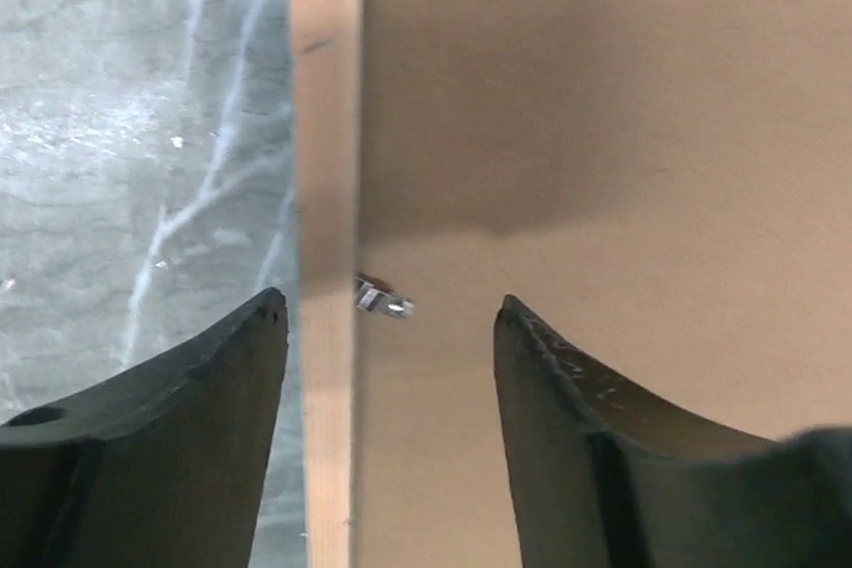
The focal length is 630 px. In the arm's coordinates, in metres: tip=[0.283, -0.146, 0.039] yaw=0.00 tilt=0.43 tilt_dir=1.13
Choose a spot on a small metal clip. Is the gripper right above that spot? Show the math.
Small metal clip: pixel (377, 299)
Going straight down, the gripper lands at: (376, 248)
Error right in the image ~ 0.000 m
Error up in the image ~ -0.017 m
Image right, in the arm's axes = (cos(yaw), sin(yaw)) = (cos(0.00), sin(0.00)) = (1.000, 0.000)
Image up, in the arm's axes = (-sin(yaw), cos(yaw)) = (0.000, 1.000)
Move = error right * image right + error up * image up = 0.000 * (1.000, 0.000) + (-0.017) * (0.000, 1.000) = (0.000, -0.017) m
Goal = tip + move = (0.283, -0.146) + (0.000, -0.017) = (0.283, -0.163) m
Length of the move = sqrt(0.000**2 + (-0.017)**2) = 0.017 m
Lined up (within 0.02 m)? 0.017 < 0.02, so yes
